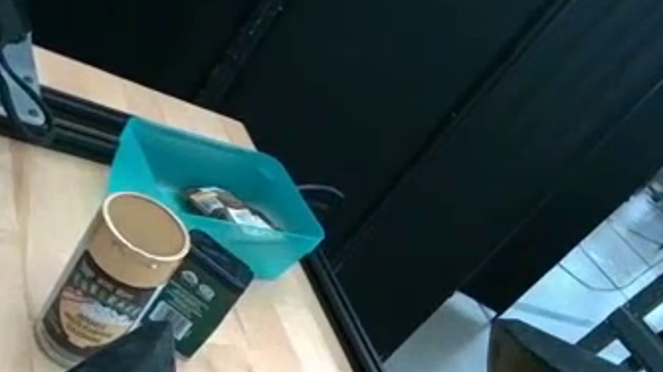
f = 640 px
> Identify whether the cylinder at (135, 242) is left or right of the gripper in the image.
For alignment with the cylinder at (135, 242), the direction of travel is left.
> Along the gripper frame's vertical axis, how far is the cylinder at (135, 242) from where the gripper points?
For the arm to point straight at the cylinder at (135, 242), its up/down shift in the tool frame is 8.6cm down.
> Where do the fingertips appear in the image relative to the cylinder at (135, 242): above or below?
In the image, the fingertips are below the cylinder at (135, 242).
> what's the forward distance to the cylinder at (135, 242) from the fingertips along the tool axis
The forward offset of the cylinder at (135, 242) from the gripper's fingertips along the tool axis is 26.8cm.
